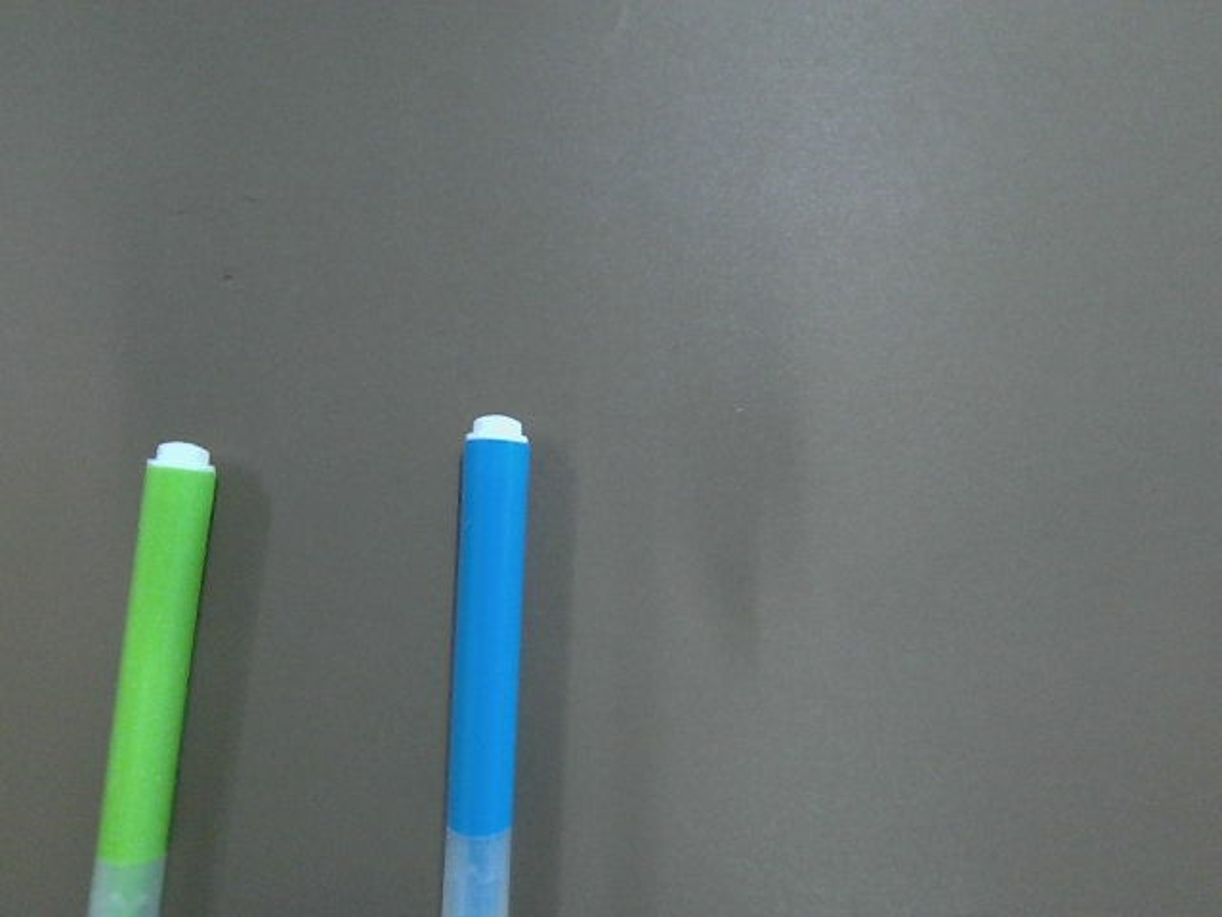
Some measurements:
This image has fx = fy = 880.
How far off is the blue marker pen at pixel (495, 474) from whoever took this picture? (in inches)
8 inches

